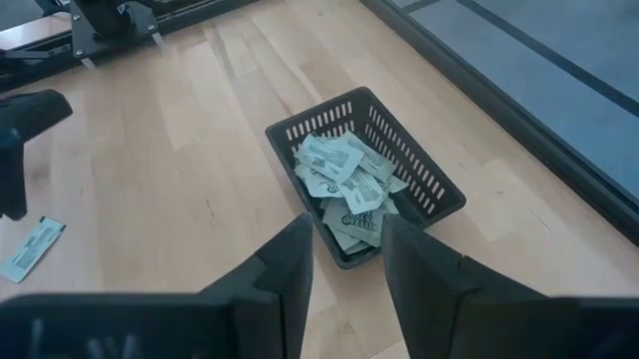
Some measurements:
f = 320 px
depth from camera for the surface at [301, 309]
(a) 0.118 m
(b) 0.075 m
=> (b)
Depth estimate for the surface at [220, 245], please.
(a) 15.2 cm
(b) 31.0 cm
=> (b)
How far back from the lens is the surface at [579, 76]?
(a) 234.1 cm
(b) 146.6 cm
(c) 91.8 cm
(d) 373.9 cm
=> (b)
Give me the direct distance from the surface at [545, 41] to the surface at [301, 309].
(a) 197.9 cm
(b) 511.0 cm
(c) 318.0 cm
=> (a)
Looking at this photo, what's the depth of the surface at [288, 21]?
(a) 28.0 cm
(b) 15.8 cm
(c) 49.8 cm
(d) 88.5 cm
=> (c)
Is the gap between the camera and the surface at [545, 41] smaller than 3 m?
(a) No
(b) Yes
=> (b)
